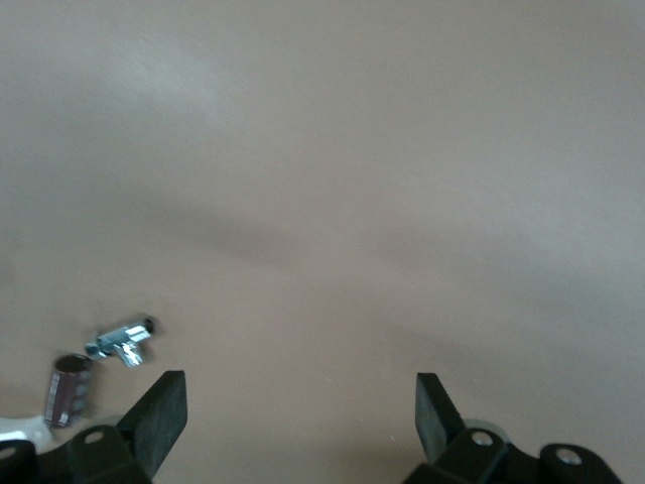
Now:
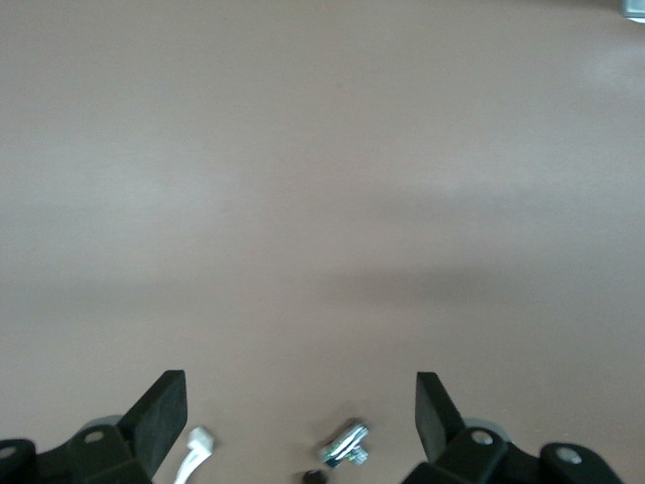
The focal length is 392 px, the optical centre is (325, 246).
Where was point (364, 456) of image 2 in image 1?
[138, 360]
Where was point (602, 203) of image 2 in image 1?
[547, 170]
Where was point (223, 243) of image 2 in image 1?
[46, 33]
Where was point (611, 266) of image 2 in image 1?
[527, 258]
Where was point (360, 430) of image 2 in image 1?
[141, 330]
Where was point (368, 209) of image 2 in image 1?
[240, 59]
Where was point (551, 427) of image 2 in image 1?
[379, 422]
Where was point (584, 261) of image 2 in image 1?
[494, 237]
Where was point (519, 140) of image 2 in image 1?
[469, 41]
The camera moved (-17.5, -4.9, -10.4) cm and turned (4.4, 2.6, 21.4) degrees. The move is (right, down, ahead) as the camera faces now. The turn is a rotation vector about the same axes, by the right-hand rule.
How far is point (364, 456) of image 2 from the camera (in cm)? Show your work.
In image 1: (138, 360)
Lens distortion: small
With the camera's turn undone = (138, 360) rotated by (-4.4, -2.6, -21.4) degrees = (173, 463)
Disparity in x = 173 - 364 = -191 px
Pixels from centre = 173 - 325 = -152 px
Depth = (focal length * move right - pixels from centre * move ahead) / disparity = (392 * (-17.5) - (-152) * (-10.4)) / (-191) = (-6860 - 1580.8) / (-191) = -8440.8 / (-191) = 44.2 cm
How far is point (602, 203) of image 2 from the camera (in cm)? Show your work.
In image 1: (547, 170)
Lens distortion: small
With the camera's turn undone = (547, 170) rotated by (-4.4, -2.6, -21.4) degrees = (485, 132)
Disparity in x = 485 - 602 = -117 px
Pixels from centre = 485 - 325 = 160 px
Depth = (focal length * move right - pixels from centre * move ahead) / disparity = (392 * (-17.5) - 160 * (-10.4)) / (-117) = (-6860 - (-1664)) / (-117) = -5196 / (-117) = 44.4 cm
